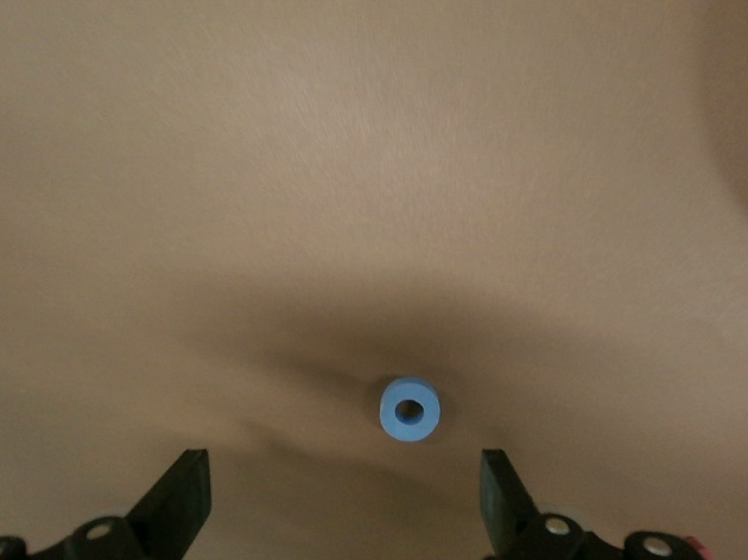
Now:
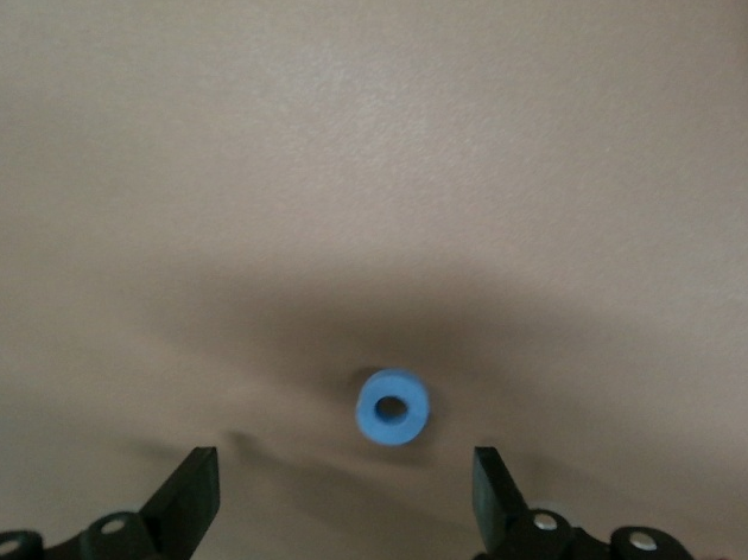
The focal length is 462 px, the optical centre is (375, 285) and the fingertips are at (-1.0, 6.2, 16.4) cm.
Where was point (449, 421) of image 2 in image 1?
[457, 420]
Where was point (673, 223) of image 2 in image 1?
[643, 254]
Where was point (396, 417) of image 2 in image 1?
[413, 418]
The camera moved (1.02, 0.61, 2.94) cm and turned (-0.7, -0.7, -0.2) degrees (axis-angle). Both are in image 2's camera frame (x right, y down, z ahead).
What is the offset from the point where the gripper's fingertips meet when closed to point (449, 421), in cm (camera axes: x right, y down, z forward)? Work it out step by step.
Match in image 1: (457, 420)
Lens distortion: small
With the camera's turn undone = (457, 420) rotated by (0.7, 0.7, 0.2) degrees = (462, 414)
Shift in x = 462 − 449 = 13 px
Pixels from centre = 462 − 375 = 87 px
Depth = (focal length × move right − pixels from centre × move ahead) ÷ shift = (462 × 1.02 − 87 × 2.94) ÷ 13 = (471.24 − 255.78) ÷ 13 = 215.46 ÷ 13 = 16.6 cm
Right of the camera = (x − centre x) × depth ÷ focal length = (449 − 375) × 16.6 ÷ 462 = 2.7 cm
Down from the camera = (y − centre y) × depth ÷ focal length = (421 − 285) × 16.6 ÷ 462 = 4.9 cm
Offset = (right, down, depth) − fingertips = (2.7, 4.9, 16.6) − (-1.0, 6.2, 16.4) = (3.7, -1.3, 0.2) cm
Between the fingers? maybe
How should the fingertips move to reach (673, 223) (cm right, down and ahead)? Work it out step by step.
Match in image 1: (643, 254)
Lens distortion: small
With the camera's turn undone = (643, 254) rotated by (0.7, 0.7, 0.2) degrees = (651, 249)
Shift in y = 249 − 223 = 26 px
Pixels from centre = 249 − 285 = -36 px
Depth = (focal length × move down − pixels from centre × move ahead) ÷ shift = (462 × 0.61 − (-36) × 2.94) ÷ 26 = (281.82 − (-105.84)) ÷ 26 = 387.66 ÷ 26 = 14.9 cm
Right of the camera = (x − centre x) × depth ÷ focal length = (673 − 375) × 14.9 ÷ 462 = 9.6 cm
Down from the camera = (y − centre y) × depth ÷ focal length = (223 − 285) × 14.9 ÷ 462 = -2.0 cm
Offset = (right, down, depth) − fingertips = (9.6, -2.0, 14.9) − (-1.0, 6.2, 16.4) = (10.6, -8.2, -1.5) cm
Between the fingers? no
